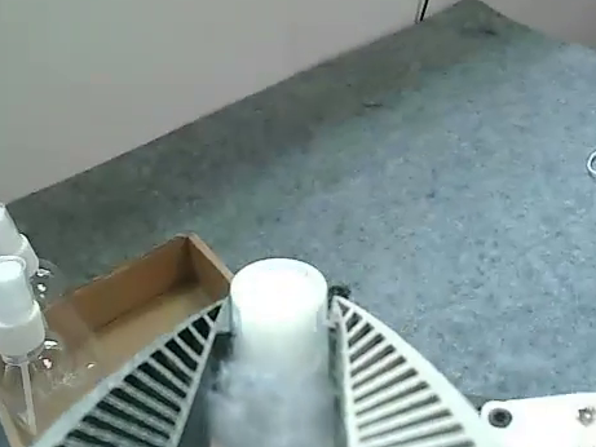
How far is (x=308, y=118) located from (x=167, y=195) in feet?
0.530

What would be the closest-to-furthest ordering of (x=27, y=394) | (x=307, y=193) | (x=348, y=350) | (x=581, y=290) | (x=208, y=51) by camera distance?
(x=348, y=350) < (x=27, y=394) < (x=581, y=290) < (x=307, y=193) < (x=208, y=51)

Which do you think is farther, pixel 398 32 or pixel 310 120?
pixel 398 32

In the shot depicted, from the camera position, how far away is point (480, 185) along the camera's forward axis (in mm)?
485

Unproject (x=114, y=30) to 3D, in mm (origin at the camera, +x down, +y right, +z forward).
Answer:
(-154, -146, 457)

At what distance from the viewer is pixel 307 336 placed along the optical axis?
12.5 centimetres

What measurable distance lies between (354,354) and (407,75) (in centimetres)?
53.6

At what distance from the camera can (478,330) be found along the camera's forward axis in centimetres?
38.4

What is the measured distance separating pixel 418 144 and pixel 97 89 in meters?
0.280

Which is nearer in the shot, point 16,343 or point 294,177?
point 16,343

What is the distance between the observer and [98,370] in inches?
14.34

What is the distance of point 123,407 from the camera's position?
9.6 cm

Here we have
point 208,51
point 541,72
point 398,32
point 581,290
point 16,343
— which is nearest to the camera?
point 16,343

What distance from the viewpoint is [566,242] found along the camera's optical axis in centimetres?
43.8

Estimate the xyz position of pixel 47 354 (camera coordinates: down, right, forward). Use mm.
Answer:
(61, -117, 266)

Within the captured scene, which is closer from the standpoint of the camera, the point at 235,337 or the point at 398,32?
the point at 235,337

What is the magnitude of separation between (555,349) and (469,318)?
0.052m

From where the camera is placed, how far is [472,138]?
0.529m

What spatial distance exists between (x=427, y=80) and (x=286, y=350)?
1.718 feet

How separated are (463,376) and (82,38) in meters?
0.366

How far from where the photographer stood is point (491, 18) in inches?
27.14

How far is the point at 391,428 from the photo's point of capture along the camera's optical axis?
0.093 m

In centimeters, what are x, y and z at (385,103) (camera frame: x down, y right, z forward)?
(-11.5, 8.4, 57.3)
